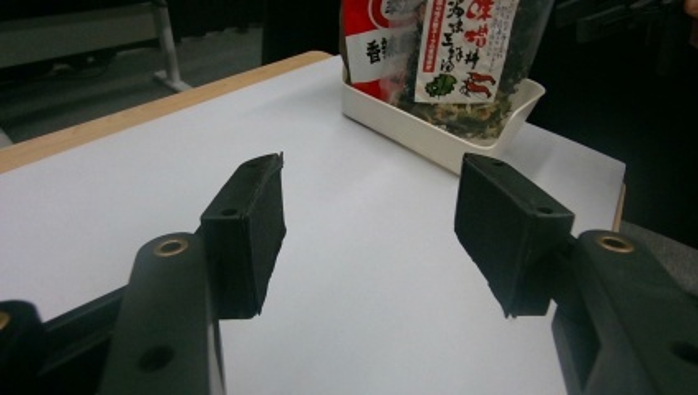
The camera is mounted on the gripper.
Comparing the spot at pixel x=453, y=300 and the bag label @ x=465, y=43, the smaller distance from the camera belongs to the spot at pixel x=453, y=300.
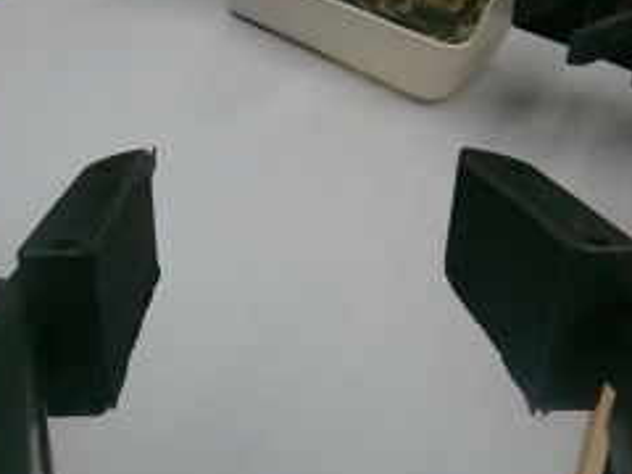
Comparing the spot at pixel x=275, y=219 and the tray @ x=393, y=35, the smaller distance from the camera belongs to the spot at pixel x=275, y=219.
